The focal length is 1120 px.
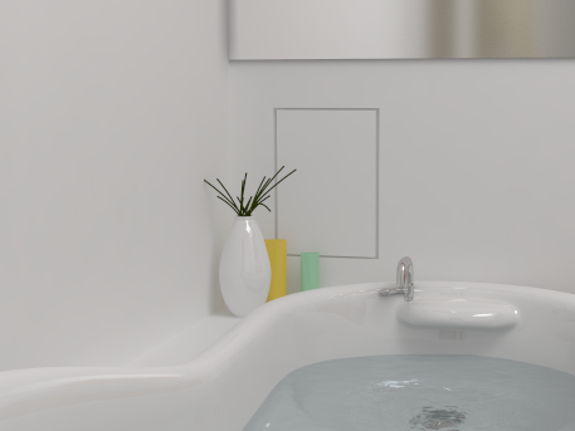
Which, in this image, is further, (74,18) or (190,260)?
(190,260)

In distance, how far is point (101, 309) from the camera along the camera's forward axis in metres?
1.90

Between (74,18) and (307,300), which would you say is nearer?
(74,18)

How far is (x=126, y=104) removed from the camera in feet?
6.51

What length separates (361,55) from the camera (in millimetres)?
2429

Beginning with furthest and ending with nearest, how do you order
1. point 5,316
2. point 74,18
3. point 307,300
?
point 307,300 → point 74,18 → point 5,316

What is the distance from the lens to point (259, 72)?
2504mm

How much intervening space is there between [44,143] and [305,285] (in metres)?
0.92

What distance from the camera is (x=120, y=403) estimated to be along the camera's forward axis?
1503mm

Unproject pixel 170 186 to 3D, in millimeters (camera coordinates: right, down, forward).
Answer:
(-229, -56, 2194)

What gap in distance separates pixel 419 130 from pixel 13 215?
107cm

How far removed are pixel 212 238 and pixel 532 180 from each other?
702 millimetres

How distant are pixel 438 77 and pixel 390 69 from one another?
106 mm

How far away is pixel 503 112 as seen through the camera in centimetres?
237

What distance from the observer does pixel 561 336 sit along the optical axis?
2.17m

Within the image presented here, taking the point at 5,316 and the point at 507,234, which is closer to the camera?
the point at 5,316

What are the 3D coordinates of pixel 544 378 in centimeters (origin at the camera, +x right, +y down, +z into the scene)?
(49, 31, 210)

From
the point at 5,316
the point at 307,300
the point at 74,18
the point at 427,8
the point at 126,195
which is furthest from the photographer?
the point at 427,8

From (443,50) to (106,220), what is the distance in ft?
2.86

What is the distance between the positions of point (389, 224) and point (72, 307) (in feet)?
2.90

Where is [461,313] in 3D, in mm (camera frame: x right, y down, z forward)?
(350, 198, 2235)

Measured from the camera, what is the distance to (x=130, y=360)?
203 cm

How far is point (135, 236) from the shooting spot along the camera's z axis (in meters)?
2.03
